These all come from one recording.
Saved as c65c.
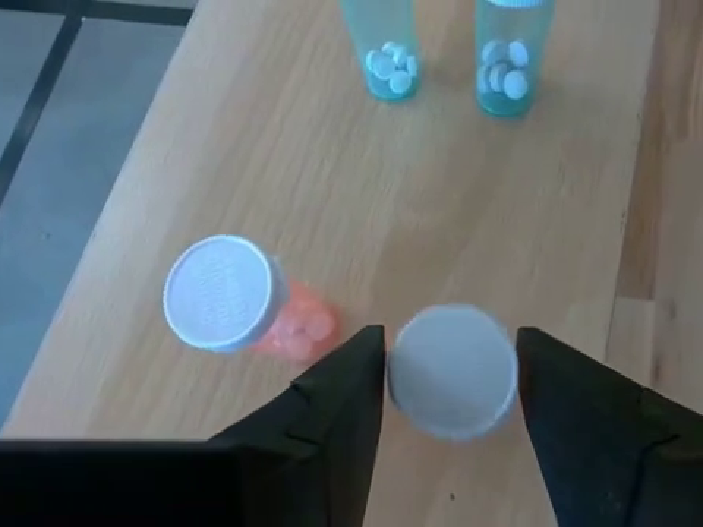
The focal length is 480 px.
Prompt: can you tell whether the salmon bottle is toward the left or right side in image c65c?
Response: left

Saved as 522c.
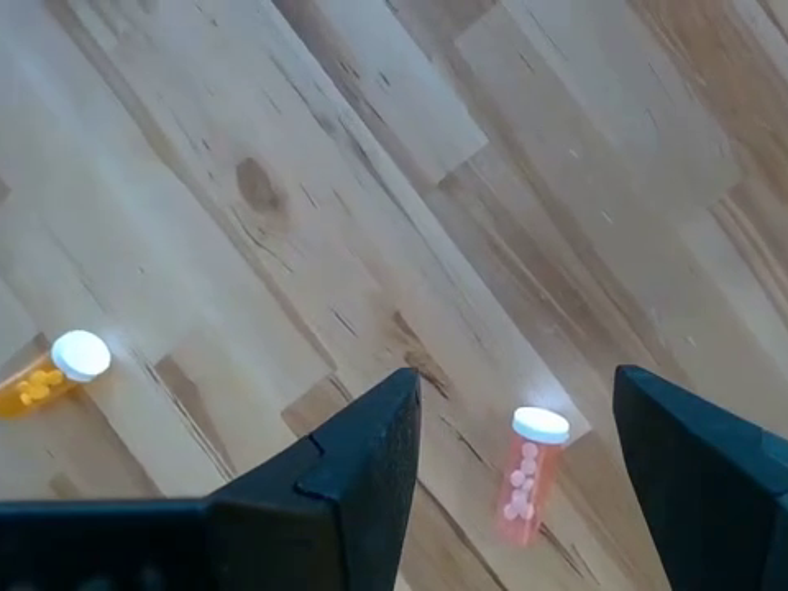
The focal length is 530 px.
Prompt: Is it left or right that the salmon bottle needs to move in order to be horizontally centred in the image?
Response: left

